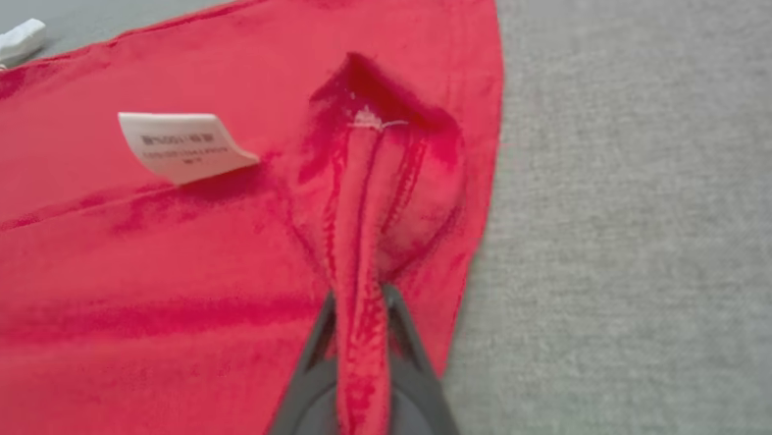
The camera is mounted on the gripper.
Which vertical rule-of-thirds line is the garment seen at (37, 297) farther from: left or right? right
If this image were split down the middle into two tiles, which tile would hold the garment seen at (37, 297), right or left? left
